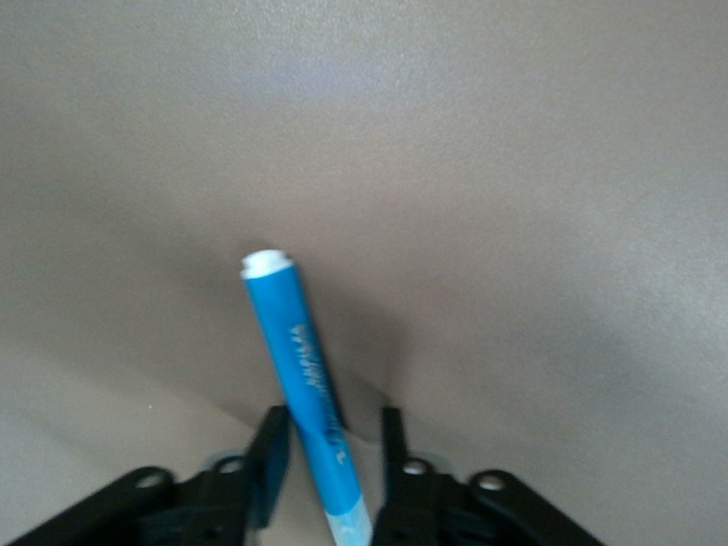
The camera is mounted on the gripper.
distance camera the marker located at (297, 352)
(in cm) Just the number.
13.4
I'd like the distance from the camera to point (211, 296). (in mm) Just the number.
146
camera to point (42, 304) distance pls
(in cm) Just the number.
15.1
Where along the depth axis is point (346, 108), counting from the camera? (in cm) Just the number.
12.6
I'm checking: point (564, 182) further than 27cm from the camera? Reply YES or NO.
NO.
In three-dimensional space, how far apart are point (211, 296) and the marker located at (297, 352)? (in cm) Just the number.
3.7
